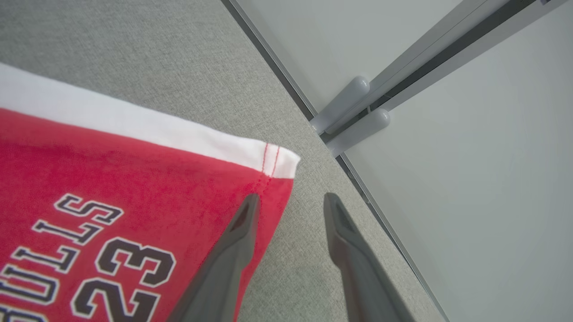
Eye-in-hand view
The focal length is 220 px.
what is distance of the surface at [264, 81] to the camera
8.0 inches

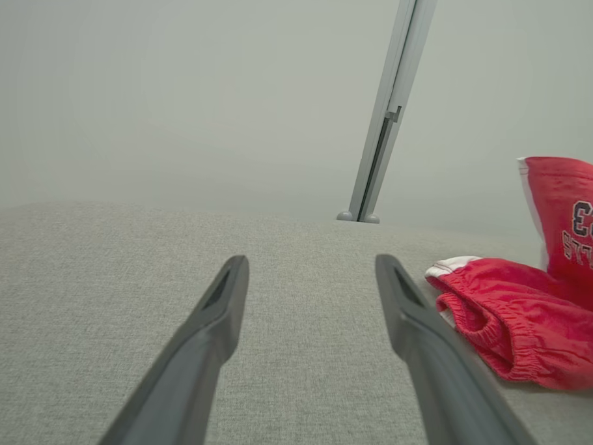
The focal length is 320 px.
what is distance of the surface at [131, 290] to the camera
10.8 inches

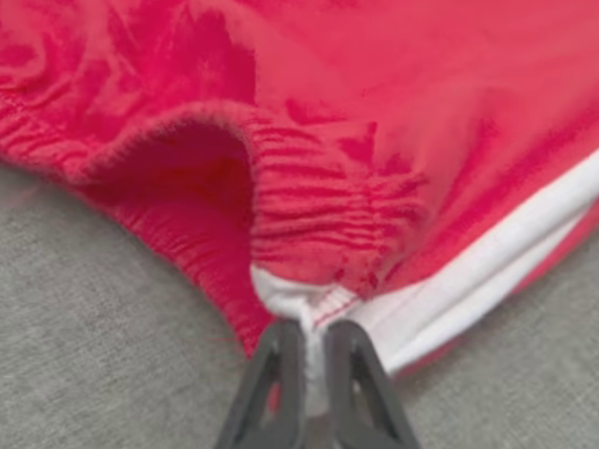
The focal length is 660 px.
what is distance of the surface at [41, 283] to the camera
6.2 inches

